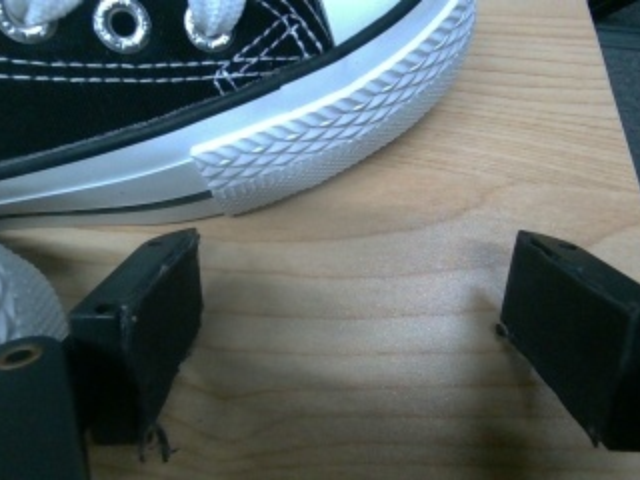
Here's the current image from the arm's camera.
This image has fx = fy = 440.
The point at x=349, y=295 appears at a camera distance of 4.3 in.
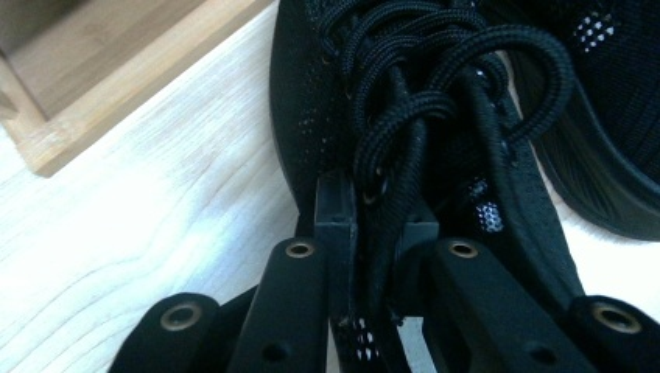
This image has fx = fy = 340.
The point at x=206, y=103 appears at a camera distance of 7.4 in.
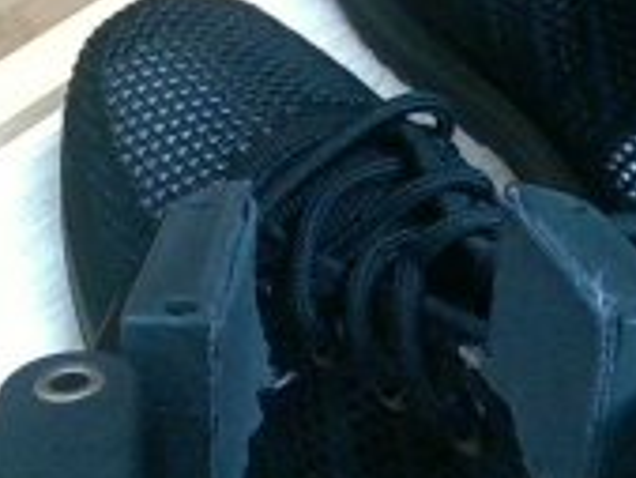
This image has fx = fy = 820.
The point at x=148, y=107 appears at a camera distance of 7.5 in.
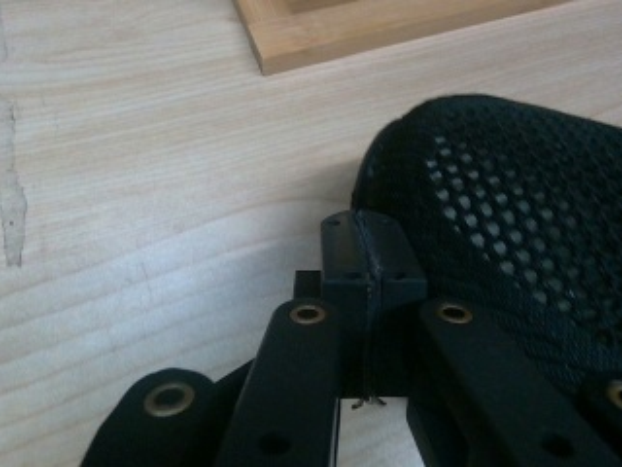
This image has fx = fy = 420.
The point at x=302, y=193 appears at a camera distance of 6.1 in.
